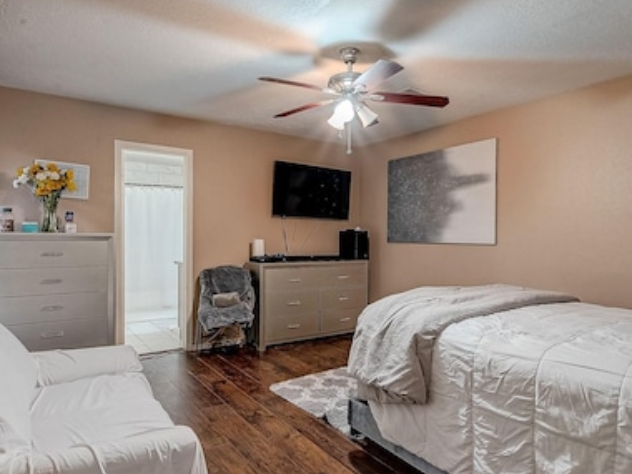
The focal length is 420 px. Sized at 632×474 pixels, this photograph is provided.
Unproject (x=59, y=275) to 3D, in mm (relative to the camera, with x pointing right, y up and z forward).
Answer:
(-2048, -312, 3538)

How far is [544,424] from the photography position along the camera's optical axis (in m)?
1.57

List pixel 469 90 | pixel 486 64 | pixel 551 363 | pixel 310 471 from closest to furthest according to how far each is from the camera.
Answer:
1. pixel 551 363
2. pixel 310 471
3. pixel 486 64
4. pixel 469 90

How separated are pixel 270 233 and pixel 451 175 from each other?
219cm

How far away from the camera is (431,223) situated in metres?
4.59

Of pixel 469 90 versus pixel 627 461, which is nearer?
pixel 627 461

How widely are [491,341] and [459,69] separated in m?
2.04

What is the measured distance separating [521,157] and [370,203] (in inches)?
83.6

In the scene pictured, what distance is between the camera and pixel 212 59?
2.97 metres

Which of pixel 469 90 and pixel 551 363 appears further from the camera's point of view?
pixel 469 90

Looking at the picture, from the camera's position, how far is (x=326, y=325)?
4.92 metres

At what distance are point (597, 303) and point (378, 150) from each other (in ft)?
10.0

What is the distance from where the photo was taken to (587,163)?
10.7 ft

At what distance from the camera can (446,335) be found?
2038mm

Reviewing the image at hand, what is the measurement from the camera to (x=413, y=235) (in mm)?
4824

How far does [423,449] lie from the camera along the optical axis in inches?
80.6

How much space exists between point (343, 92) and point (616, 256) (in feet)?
7.94

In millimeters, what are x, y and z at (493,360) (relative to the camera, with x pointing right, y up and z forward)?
(780, -537, 1779)

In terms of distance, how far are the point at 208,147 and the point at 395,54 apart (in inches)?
98.3

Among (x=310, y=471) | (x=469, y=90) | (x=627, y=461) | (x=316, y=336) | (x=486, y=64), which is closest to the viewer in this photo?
(x=627, y=461)

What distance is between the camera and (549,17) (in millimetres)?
2250

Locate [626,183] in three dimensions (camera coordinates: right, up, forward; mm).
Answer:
(2343, 399, 3020)
